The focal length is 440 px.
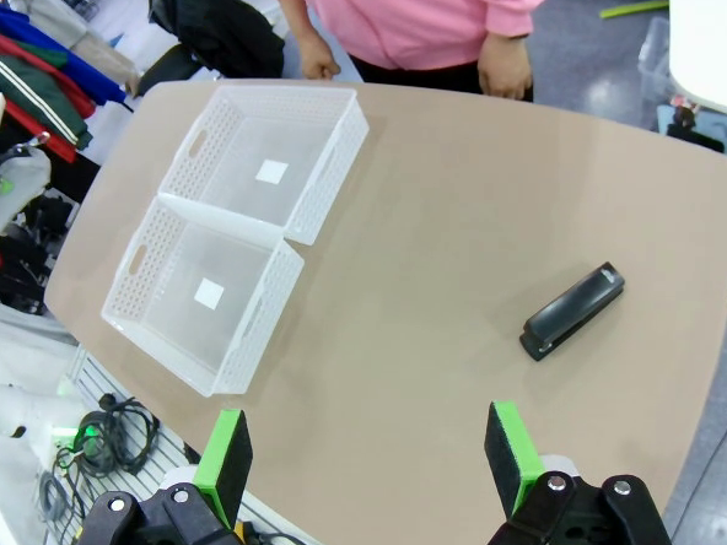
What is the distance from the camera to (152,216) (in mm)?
655

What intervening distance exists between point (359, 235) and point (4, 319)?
7.005 feet

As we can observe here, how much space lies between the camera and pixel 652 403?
1.180ft

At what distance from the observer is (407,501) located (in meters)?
0.426

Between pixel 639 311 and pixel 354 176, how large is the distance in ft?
1.301

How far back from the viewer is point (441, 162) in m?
0.550

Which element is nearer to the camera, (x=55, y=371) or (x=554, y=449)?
(x=554, y=449)

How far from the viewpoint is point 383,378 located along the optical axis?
0.485 m

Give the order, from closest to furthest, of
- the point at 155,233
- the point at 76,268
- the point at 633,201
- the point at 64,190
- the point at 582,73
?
the point at 633,201 < the point at 155,233 < the point at 76,268 < the point at 582,73 < the point at 64,190

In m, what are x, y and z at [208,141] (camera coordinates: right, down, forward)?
(-0.262, -0.223, 0.702)

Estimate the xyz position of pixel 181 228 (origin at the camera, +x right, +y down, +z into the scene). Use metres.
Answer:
(-0.303, -0.074, 0.699)

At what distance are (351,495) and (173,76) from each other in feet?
6.862

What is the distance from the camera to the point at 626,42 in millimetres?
1476

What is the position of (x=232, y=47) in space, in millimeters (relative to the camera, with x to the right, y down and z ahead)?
(-610, -1062, 1849)

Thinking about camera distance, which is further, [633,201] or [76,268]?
[76,268]

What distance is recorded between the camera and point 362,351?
1.662 ft

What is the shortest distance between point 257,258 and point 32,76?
1.609m

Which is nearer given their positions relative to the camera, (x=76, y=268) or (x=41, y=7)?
(x=76, y=268)

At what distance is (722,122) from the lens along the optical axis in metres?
0.820

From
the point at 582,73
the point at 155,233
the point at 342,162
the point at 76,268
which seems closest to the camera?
the point at 342,162

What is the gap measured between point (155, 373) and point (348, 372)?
334 mm

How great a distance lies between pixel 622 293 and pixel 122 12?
5.252 meters

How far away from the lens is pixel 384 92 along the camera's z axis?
0.630m
